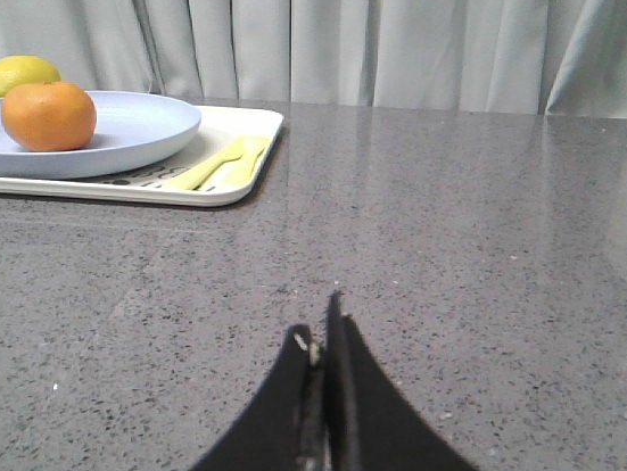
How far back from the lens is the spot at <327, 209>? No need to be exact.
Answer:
42 cm
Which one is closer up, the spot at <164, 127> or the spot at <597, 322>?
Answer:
the spot at <597, 322>
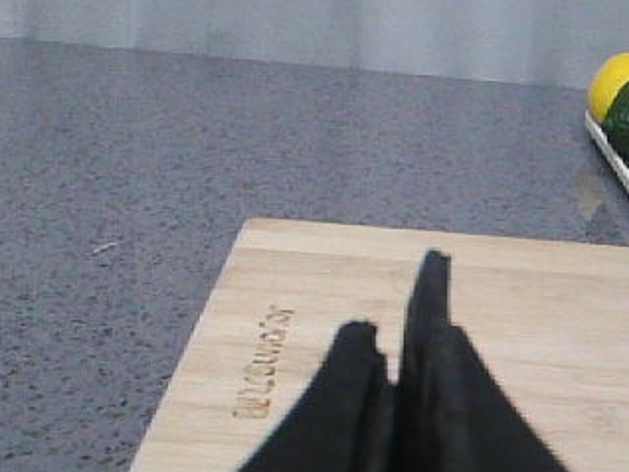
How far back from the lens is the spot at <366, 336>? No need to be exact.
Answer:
12 cm
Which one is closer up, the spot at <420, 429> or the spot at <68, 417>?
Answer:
the spot at <420, 429>
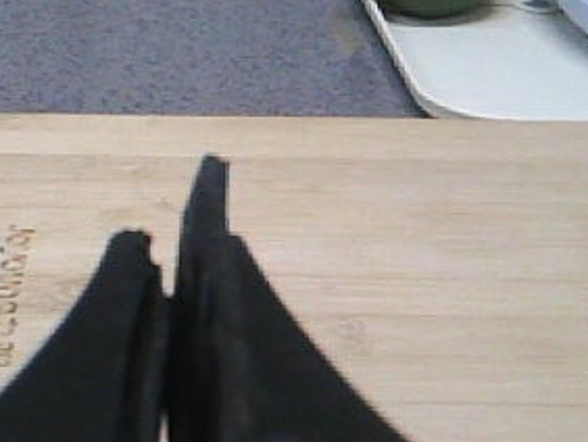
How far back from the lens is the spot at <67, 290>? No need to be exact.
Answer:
32 cm
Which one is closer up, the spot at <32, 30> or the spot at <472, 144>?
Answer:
the spot at <472, 144>
